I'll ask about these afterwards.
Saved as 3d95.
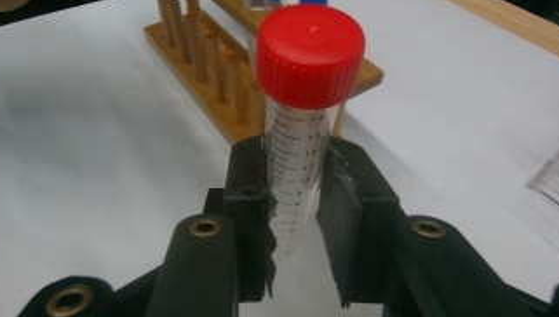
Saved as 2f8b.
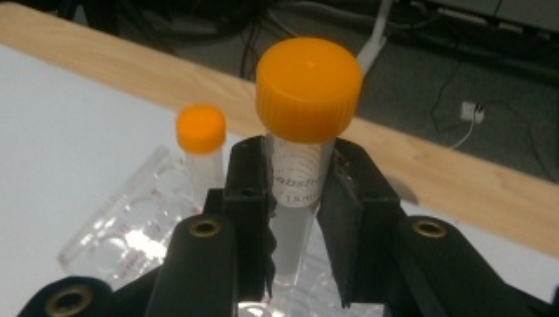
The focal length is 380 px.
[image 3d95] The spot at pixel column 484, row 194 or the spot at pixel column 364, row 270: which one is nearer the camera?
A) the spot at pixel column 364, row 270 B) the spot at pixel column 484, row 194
A) the spot at pixel column 364, row 270
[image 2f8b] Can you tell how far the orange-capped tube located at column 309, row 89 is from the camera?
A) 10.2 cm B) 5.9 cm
B) 5.9 cm
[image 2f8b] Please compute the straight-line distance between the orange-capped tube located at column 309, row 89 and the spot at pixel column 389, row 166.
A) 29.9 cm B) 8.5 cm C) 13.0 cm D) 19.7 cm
A) 29.9 cm
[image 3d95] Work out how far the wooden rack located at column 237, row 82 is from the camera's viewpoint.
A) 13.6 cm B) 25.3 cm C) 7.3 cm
B) 25.3 cm
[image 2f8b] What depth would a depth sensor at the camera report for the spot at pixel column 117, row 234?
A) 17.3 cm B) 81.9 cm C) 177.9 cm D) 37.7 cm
A) 17.3 cm
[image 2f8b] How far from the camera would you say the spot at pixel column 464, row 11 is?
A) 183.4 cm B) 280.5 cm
A) 183.4 cm
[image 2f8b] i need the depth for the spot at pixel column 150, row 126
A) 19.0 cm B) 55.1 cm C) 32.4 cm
C) 32.4 cm
